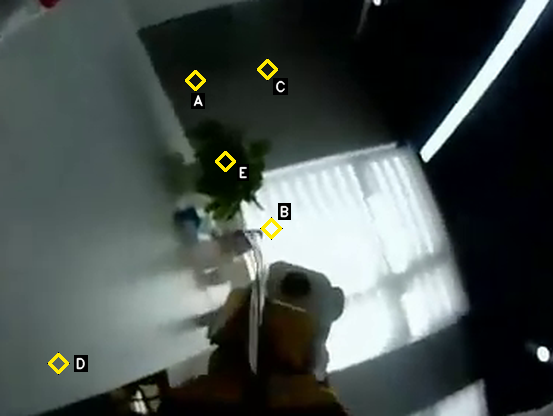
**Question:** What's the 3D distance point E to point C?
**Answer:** 2.22 m

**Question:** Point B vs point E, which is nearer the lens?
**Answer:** point E

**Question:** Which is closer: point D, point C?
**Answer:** point D

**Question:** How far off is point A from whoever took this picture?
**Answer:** 2.86 m

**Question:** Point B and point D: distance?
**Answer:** 2.29 m

